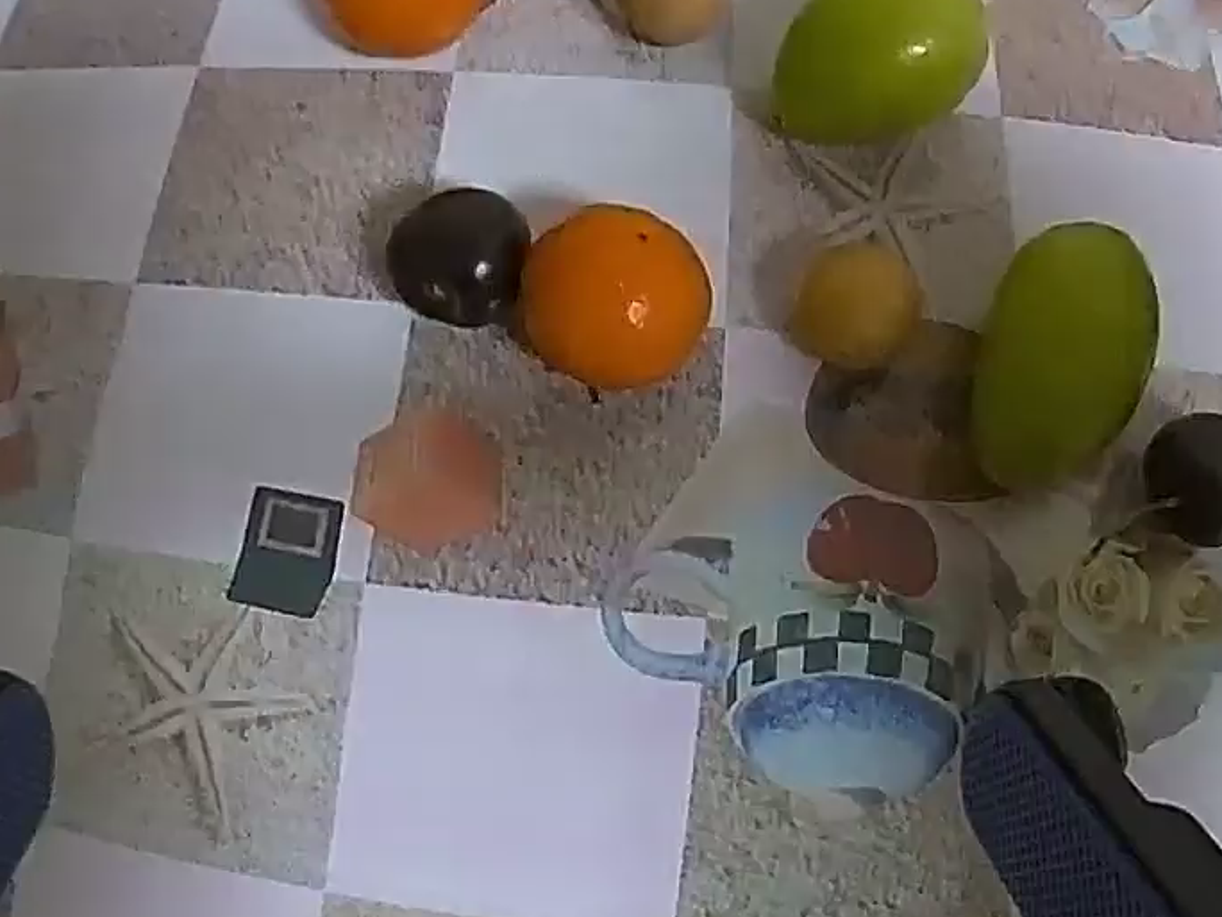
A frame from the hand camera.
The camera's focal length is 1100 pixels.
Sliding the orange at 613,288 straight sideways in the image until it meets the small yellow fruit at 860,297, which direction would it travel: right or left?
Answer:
right
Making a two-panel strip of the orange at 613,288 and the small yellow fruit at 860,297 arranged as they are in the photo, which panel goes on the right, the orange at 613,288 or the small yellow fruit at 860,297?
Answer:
the small yellow fruit
